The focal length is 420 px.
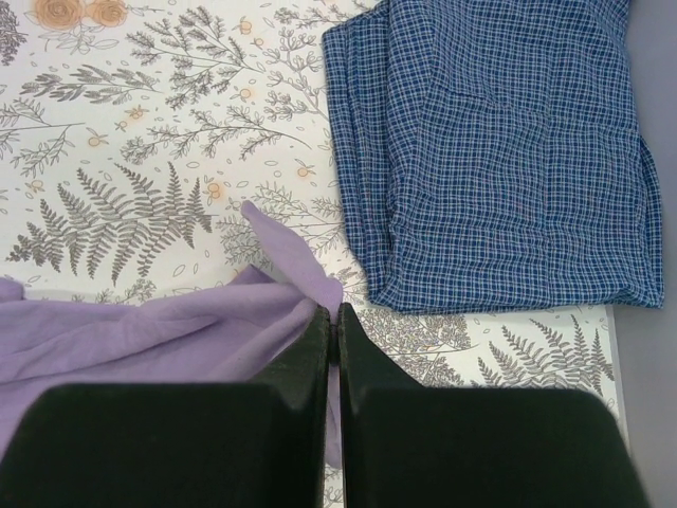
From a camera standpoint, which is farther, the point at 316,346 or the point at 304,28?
the point at 304,28

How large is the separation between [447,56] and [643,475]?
0.425 m

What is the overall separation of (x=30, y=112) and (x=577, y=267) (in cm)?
48.6

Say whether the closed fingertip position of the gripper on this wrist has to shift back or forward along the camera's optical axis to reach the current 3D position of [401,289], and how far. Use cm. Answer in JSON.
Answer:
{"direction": "forward", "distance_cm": 19.6}

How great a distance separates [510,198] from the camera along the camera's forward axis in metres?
0.364

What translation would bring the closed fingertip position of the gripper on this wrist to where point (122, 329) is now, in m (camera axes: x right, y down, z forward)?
(-0.158, 0.033, 0.155)

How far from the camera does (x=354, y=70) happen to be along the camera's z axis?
0.380 meters

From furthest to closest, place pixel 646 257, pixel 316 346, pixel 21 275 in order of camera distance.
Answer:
pixel 646 257, pixel 21 275, pixel 316 346

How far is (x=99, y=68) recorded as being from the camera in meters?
0.358

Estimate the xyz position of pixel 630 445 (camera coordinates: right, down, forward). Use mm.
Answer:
(276, 176, 388)

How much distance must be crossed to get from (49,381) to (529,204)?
0.415m

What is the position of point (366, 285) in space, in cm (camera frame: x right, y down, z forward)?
(2.4, 2.3, 36.2)

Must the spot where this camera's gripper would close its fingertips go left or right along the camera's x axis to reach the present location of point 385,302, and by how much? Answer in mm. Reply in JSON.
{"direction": "right", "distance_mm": 40}

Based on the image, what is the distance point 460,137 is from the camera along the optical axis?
1.224 ft

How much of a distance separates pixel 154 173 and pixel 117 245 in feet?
0.221

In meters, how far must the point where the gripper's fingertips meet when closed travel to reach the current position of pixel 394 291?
0.196

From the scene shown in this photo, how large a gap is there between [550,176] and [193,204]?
1.058ft

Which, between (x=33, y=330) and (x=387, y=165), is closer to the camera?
(x=33, y=330)

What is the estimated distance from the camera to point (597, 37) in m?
0.387

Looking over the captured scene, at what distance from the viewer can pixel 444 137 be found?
14.67 inches

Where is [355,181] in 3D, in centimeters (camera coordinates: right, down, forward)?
(1.5, -6.8, 36.6)

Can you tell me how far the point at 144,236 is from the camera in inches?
13.39

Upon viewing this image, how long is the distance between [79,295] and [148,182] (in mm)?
106

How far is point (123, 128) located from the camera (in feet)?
1.155

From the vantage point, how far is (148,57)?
0.366 m

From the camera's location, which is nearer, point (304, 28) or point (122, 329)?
point (122, 329)

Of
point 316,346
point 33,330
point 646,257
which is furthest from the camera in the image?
point 646,257
